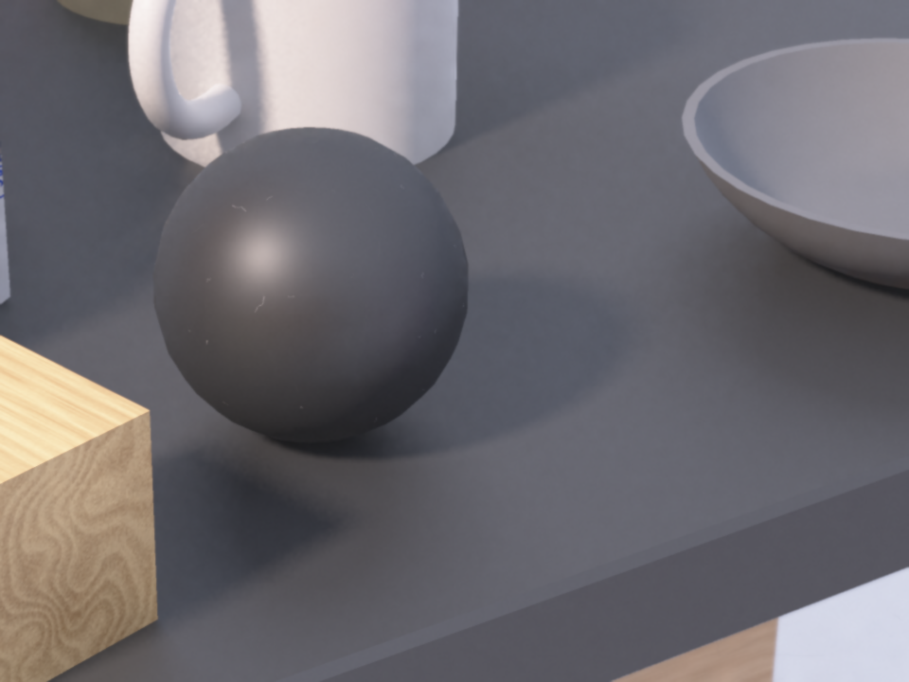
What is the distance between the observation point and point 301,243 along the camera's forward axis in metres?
0.54

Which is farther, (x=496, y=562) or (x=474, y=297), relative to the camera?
(x=474, y=297)

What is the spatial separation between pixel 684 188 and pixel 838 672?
4.594 feet

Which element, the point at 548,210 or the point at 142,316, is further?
the point at 548,210

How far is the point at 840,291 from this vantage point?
2.124ft

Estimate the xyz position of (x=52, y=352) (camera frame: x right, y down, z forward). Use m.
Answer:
(-0.091, 0.003, 0.612)

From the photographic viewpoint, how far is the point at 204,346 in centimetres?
54.9

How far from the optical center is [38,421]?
493mm

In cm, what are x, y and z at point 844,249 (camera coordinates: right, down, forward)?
(9.0, -2.1, 62.1)

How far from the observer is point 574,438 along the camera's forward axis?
0.58m

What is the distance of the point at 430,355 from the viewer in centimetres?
55.6

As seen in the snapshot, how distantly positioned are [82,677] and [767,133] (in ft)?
0.89

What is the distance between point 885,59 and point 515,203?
109 millimetres

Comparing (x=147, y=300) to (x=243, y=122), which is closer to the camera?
(x=147, y=300)

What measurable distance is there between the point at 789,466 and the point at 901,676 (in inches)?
59.43

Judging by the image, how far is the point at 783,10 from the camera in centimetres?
80.9

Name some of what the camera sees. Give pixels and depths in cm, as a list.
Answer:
- ball (311, 284): 53.8 cm

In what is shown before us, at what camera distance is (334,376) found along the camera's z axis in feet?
1.79
